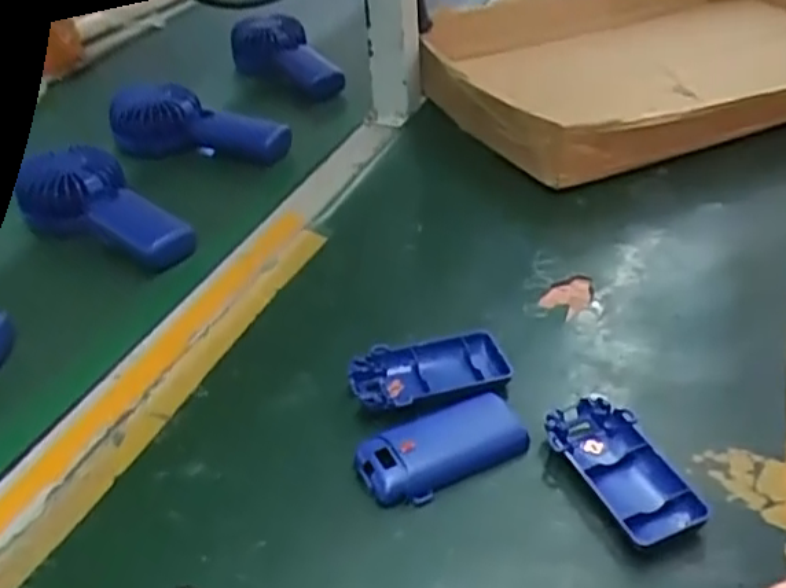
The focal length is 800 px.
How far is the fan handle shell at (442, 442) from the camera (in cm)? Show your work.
Endpoints: (364, 486), (516, 414)
Actual size ≈ 9.3 cm
Size in pixels = sqrt((516 - 364)^2 + (486 - 414)^2) = 168 px
Depth = focal length * actual size / size in pixels = 800 * 9.3 / 168 = 44.3 cm
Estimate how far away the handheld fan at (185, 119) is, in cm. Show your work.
Endpoints: (109, 118), (290, 129)
Actual size ≈ 17.7 cm
Size in pixels = sqrt((290 - 109)^2 + (129 - 118)^2) = 181 px
Depth = focal length * actual size / size in pixels = 800 * 17.7 / 181 = 78.2 cm
